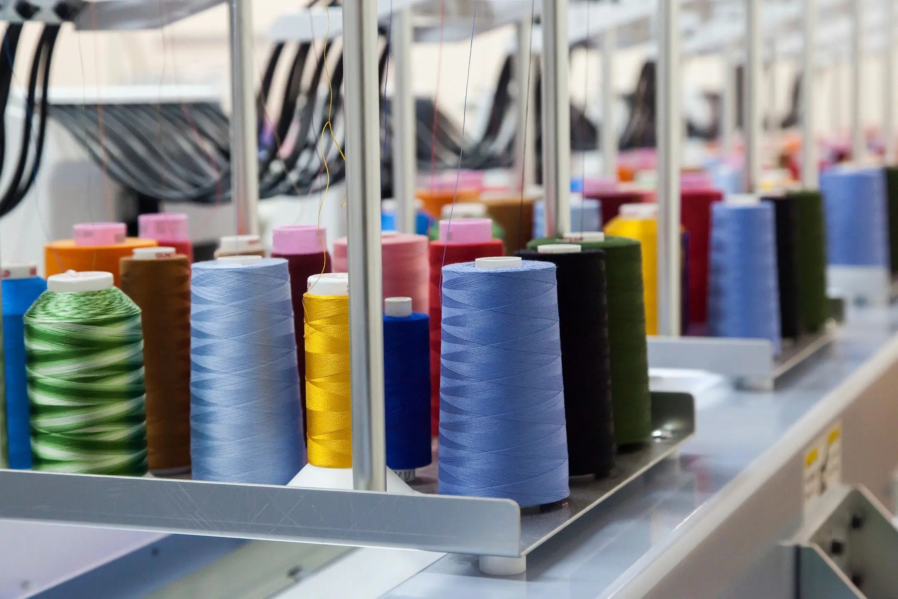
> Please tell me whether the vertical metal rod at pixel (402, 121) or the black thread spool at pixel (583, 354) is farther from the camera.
The vertical metal rod
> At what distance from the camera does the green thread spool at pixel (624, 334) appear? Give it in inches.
Approx. 54.5 in
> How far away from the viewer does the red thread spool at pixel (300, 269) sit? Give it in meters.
Approx. 1.386 m
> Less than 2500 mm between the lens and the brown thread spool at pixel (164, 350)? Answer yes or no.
Yes
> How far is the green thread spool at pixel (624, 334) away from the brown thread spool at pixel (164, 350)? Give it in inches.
Approx. 14.0 in
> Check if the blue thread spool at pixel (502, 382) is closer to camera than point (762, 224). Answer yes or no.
Yes
